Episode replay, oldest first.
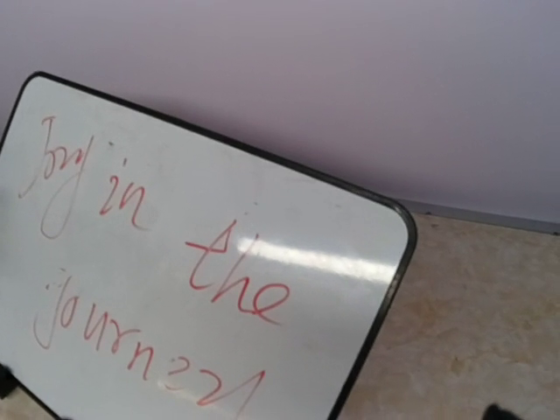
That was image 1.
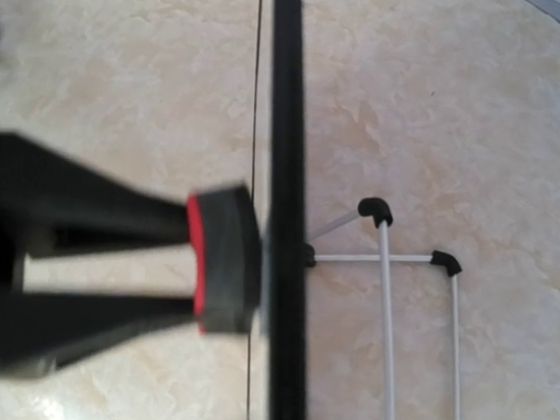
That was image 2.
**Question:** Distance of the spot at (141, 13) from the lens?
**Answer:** 50.1 centimeters

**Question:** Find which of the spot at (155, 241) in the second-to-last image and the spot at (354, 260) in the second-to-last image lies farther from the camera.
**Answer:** the spot at (155, 241) in the second-to-last image

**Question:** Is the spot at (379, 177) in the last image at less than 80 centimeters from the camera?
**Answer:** yes

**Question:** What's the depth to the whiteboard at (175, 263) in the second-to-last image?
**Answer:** 33.9 centimeters

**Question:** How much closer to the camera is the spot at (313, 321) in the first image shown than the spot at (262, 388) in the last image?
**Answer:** 7.1 centimeters

